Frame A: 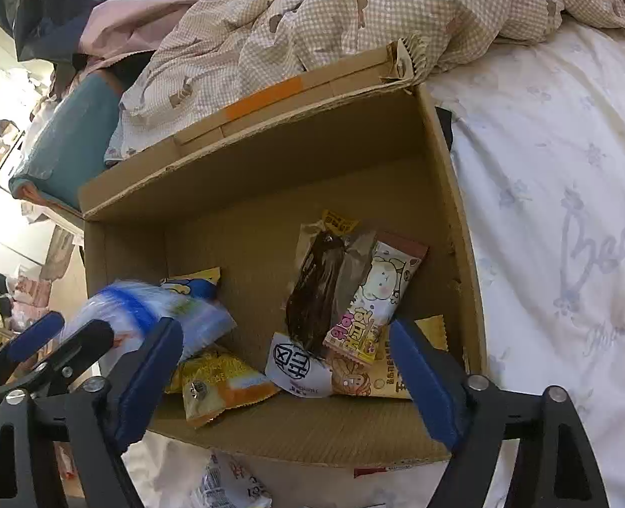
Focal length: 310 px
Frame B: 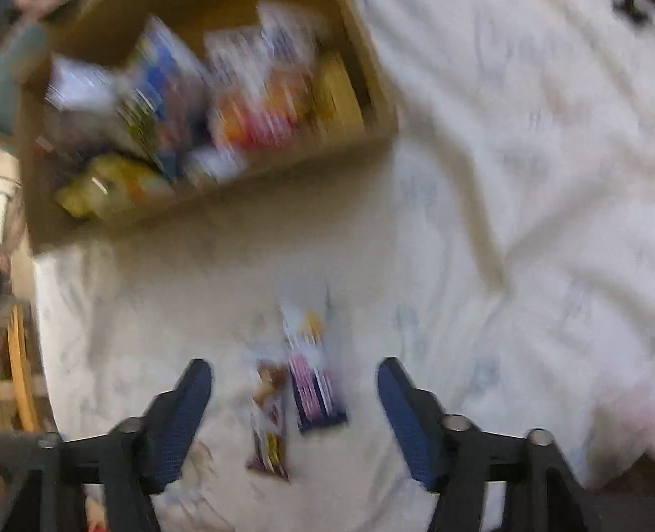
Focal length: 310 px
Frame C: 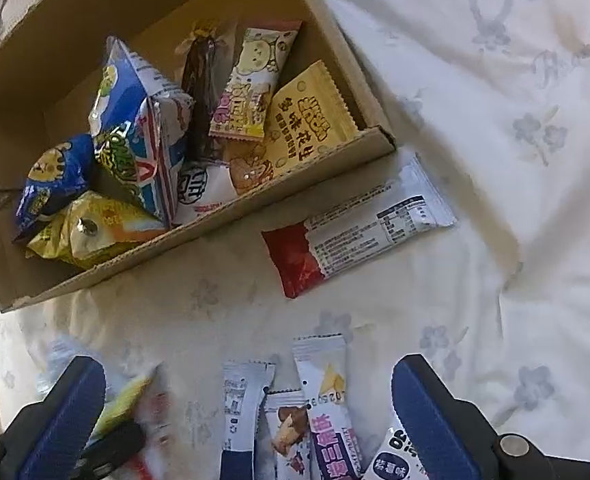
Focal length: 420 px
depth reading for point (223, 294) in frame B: 21 cm
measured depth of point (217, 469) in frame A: 19 cm
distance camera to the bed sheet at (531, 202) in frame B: 14 cm
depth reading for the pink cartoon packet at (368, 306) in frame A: 20 cm
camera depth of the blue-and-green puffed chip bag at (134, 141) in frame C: 23 cm
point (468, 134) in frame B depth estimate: 17 cm
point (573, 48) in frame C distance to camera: 19 cm
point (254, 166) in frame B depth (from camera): 14 cm
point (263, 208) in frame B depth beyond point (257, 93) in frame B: 5 cm
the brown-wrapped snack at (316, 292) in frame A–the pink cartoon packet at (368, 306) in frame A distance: 4 cm
